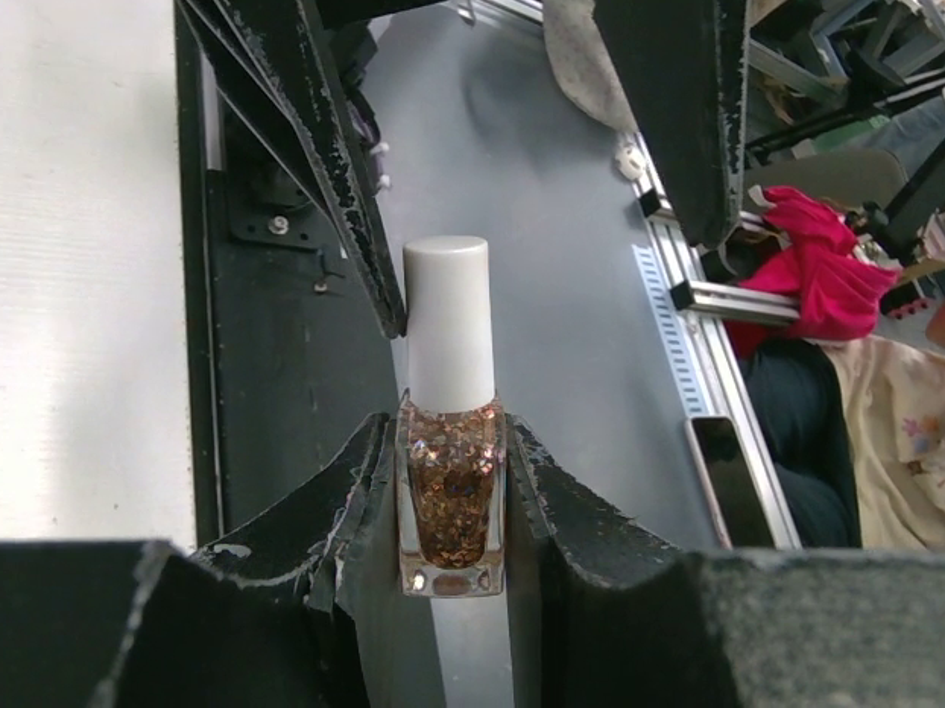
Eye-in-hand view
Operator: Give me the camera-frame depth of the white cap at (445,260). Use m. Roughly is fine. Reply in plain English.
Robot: The camera is separated from the white cap at (445,260) by 0.12 m.
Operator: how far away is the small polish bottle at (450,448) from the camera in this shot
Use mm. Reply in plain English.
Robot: From where the picture was taken, the small polish bottle at (450,448) is about 121 mm away.
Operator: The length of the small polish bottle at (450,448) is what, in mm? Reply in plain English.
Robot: Tip to tip, the small polish bottle at (450,448) measures about 70 mm.
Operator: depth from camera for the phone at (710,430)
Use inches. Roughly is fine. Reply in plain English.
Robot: The phone at (710,430) lies at roughly 27 in from the camera.
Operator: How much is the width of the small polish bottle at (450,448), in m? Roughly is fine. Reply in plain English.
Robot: The physical width of the small polish bottle at (450,448) comes out to 0.02 m.
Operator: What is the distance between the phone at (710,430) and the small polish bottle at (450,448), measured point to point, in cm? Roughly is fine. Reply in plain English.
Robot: The distance separating the phone at (710,430) and the small polish bottle at (450,448) is roughly 61 cm.
